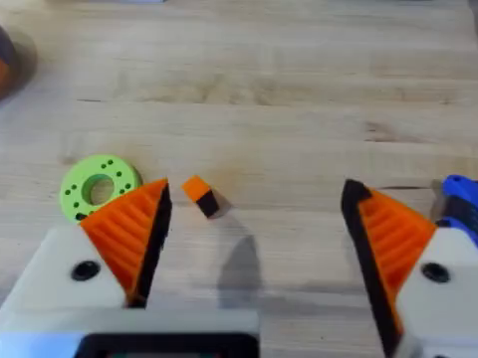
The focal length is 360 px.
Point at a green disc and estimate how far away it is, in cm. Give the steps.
Location: (101, 167)
Opposite edges: (59, 202), (126, 163)
Size in the image = √((126 - 59)² + (202 - 163)²) = 78 px
Real size ≈ 8.6 cm
Distance = focal length × real size / size in the image = 360 × 8.6 / 78 = 39.7 cm
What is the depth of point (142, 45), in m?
0.500
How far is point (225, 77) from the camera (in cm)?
48.1
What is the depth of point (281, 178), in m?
0.435
